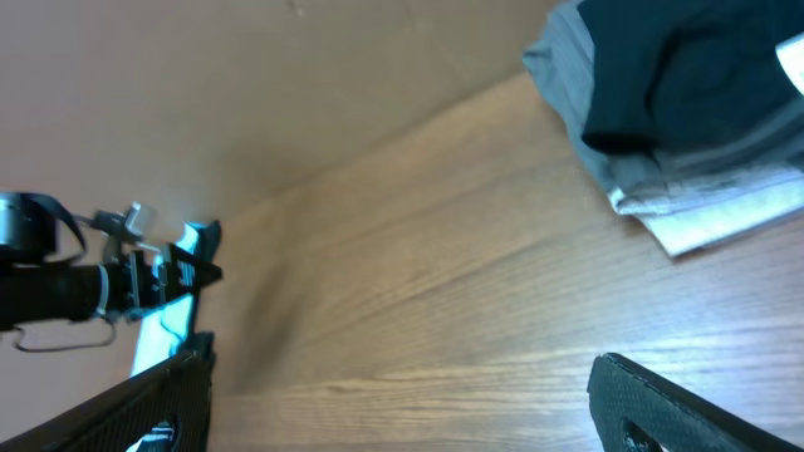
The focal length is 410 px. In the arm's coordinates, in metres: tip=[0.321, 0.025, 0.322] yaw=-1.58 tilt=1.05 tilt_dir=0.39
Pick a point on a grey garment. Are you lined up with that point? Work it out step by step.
Grey garment: pixel (637, 175)
Where the gripper would land if lowered straight down: (621, 424)
Offset right in the picture ~ 0.064 m
Offset up in the picture ~ 0.177 m
Picture right, in the arm's axes = (cos(yaw), sin(yaw)) = (cos(-1.58), sin(-1.58)) = (-0.009, -1.000)
Picture up, in the arm's axes = (-sin(yaw), cos(yaw)) = (1.000, -0.009)
Move = offset right * picture right + offset up * picture up = 0.064 * (-0.009, -1.000) + 0.177 * (1.000, -0.009) = (0.176, -0.066) m
New position = tip + move = (0.321, 0.025) + (0.176, -0.066) = (0.497, -0.041) m
Length of the move = sqrt(0.176**2 + (-0.066)**2) = 0.188 m
Lined up (within 0.02 m)? 0.188 >= 0.02, so no
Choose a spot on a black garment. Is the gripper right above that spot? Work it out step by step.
Black garment: pixel (691, 79)
Where the gripper would land if lowered straight down: (621, 424)
Offset right in the picture ~ 0.113 m
Offset up in the picture ~ 0.210 m
Picture right, in the arm's axes = (cos(yaw), sin(yaw)) = (cos(-1.58), sin(-1.58)) = (-0.009, -1.000)
Picture up, in the arm's axes = (-sin(yaw), cos(yaw)) = (1.000, -0.009)
Move = offset right * picture right + offset up * picture up = 0.113 * (-0.009, -1.000) + 0.210 * (1.000, -0.009) = (0.209, -0.115) m
New position = tip + move = (0.321, 0.025) + (0.209, -0.115) = (0.530, -0.090) m
Length of the move = sqrt(0.209**2 + (-0.115)**2) = 0.239 m
Lined up (within 0.02 m)? 0.239 >= 0.02, so no
